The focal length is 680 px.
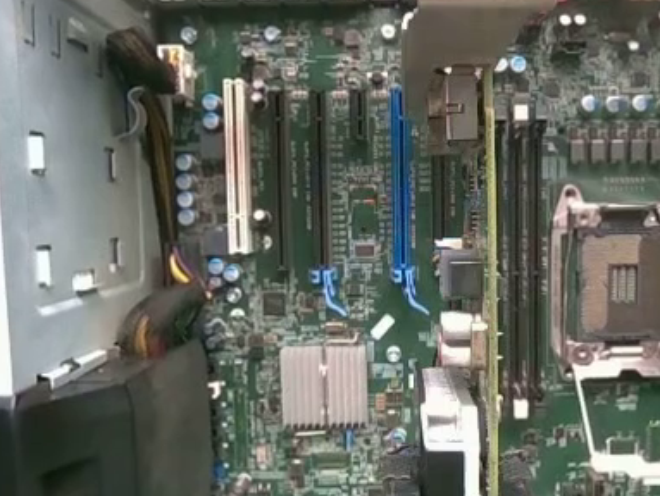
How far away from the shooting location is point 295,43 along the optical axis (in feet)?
1.151

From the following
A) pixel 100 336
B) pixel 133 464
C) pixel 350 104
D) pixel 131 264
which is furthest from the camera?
pixel 350 104

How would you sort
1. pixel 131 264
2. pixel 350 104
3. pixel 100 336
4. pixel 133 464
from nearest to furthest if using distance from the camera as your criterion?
pixel 133 464
pixel 100 336
pixel 131 264
pixel 350 104

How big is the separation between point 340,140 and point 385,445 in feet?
0.530

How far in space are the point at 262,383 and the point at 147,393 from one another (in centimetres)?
10.4

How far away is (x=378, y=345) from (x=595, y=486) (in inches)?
5.34

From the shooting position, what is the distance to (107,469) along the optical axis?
240 millimetres

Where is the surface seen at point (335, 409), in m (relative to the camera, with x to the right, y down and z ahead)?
(0.003, 0.084, 0.352)

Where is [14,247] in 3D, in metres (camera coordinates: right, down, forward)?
(-0.098, 0.000, 0.226)

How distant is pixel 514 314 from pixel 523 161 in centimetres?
7.9

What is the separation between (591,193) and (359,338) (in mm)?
142

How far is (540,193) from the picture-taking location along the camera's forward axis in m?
0.340

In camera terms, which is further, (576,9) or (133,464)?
(576,9)

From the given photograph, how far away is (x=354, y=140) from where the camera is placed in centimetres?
35.0

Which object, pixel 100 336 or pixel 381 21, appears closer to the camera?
pixel 100 336

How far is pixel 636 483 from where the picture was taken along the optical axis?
345mm

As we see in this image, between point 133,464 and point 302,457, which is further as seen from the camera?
point 302,457

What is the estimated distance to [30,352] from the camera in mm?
232

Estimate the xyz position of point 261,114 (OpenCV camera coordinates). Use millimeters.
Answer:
(-34, -67, 353)

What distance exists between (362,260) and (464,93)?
8.85 inches

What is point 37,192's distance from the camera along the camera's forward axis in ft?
0.791

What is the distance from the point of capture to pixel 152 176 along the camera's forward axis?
0.350m

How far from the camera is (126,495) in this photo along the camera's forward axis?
0.808ft
